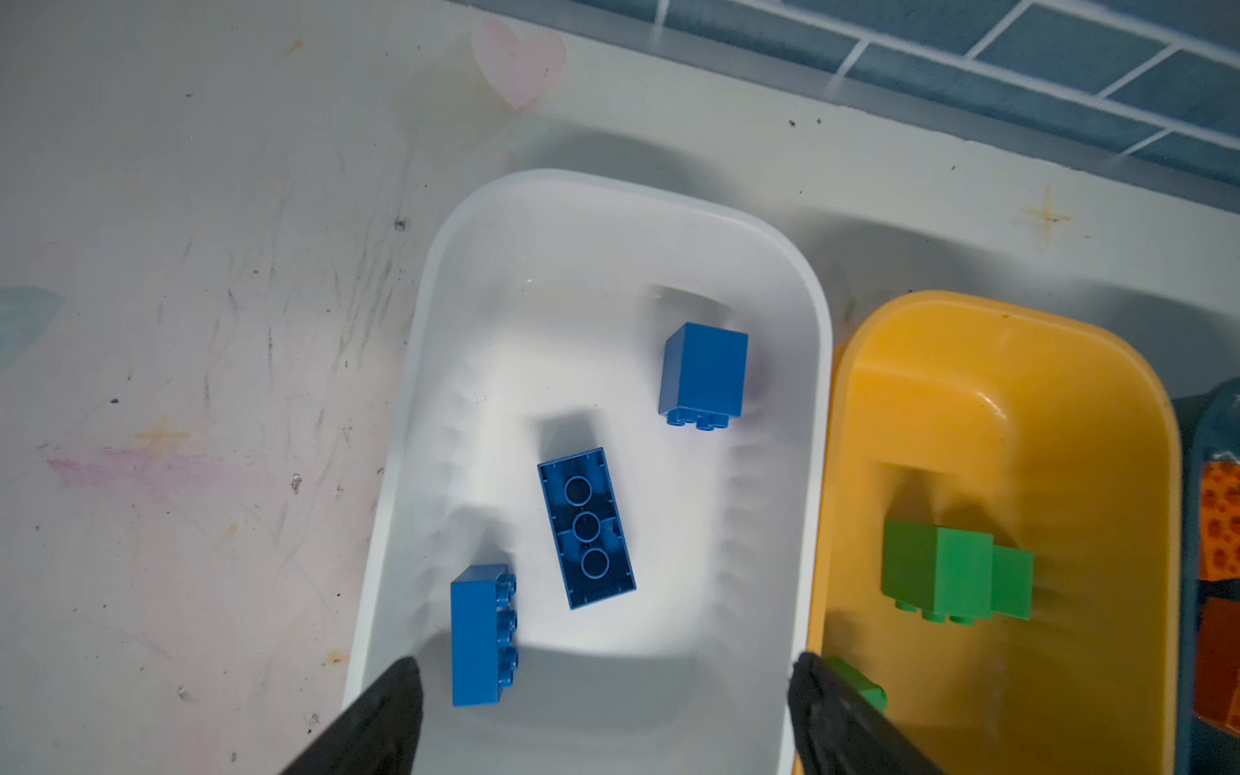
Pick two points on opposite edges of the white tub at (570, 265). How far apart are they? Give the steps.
Real size ≈ 16.1 cm
Opposite edges: (387, 462), (817, 507)
Size in the image = sqrt((817 - 387)^2 + (507 - 462)^2) = 432 px
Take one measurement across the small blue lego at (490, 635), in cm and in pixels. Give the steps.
Real size ≈ 2.5 cm
Opposite edges: (452, 636), (514, 635)
Size in the image = sqrt((514 - 452)^2 + (636 - 635)^2) = 62 px
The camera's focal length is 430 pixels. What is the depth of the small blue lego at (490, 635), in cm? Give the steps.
Distance from the camera = focal length * real size / size in the image = 430 * 2.5 / 62 = 17.3 cm
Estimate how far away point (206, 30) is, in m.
0.22
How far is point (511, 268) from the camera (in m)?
0.21
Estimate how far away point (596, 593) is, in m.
0.20
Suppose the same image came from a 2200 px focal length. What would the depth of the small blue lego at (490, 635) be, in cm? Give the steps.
Distance from the camera = focal length * real size / size in the image = 2200 * 2.5 / 62 = 88.7 cm
